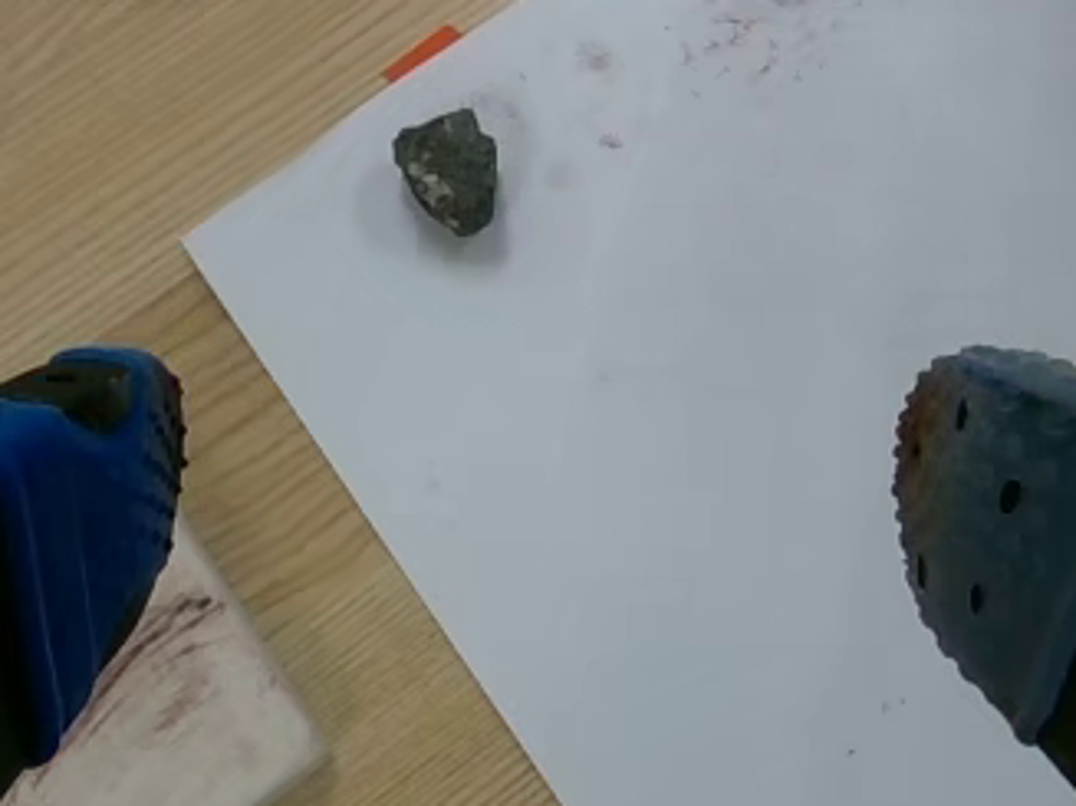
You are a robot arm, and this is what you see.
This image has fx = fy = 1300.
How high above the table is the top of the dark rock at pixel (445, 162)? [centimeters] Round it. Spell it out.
two centimetres

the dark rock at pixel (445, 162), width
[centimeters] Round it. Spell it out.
two centimetres

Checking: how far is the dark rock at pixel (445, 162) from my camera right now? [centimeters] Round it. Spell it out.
twenty-seven centimetres

